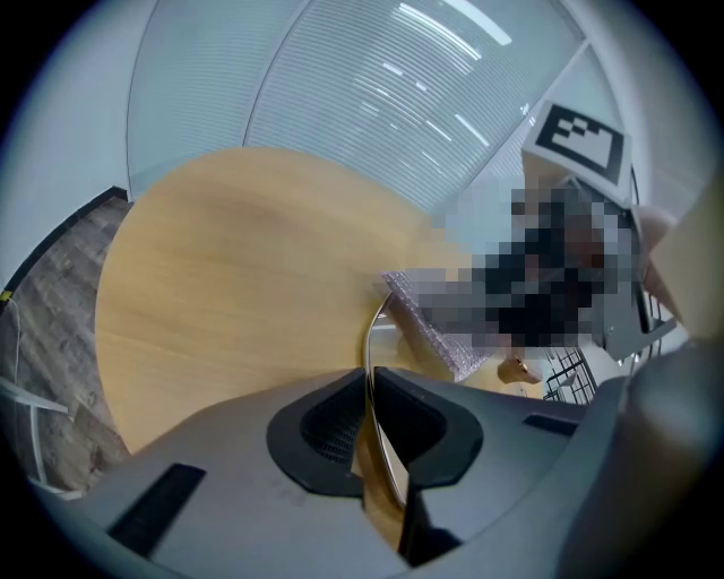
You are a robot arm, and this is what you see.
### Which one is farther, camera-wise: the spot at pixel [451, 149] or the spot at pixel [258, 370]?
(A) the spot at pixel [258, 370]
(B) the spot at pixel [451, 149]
(B) the spot at pixel [451, 149]

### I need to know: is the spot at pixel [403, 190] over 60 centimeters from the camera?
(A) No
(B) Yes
(B) Yes

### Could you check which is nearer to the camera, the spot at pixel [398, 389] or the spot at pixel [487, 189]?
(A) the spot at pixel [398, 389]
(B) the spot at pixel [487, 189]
(A) the spot at pixel [398, 389]

